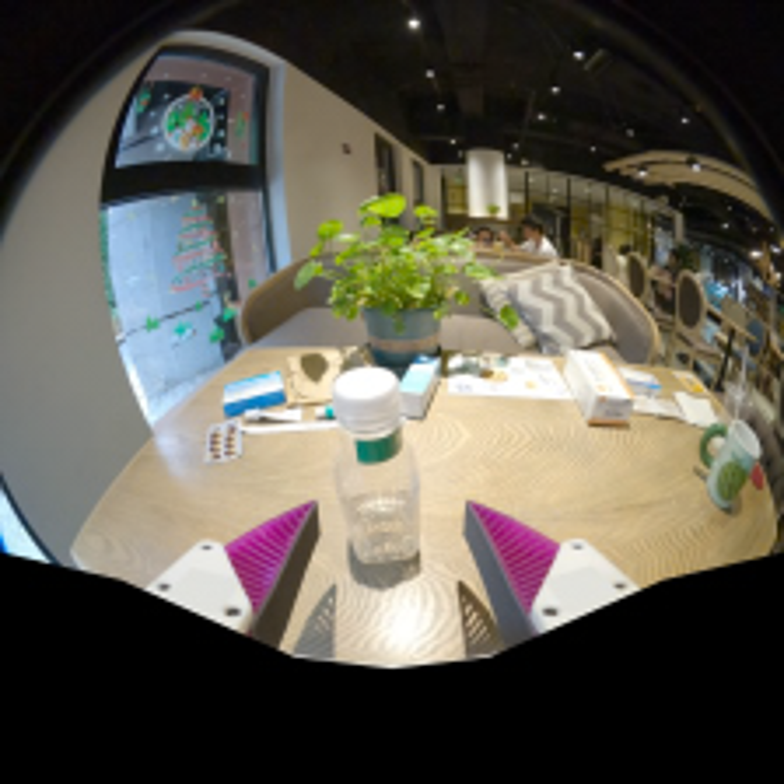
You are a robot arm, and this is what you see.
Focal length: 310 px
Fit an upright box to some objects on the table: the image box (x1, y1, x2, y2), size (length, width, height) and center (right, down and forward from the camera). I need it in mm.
1. clear plastic bottle: [332, 368, 420, 564], [52, 44, 161], [-8, 69, 207] mm

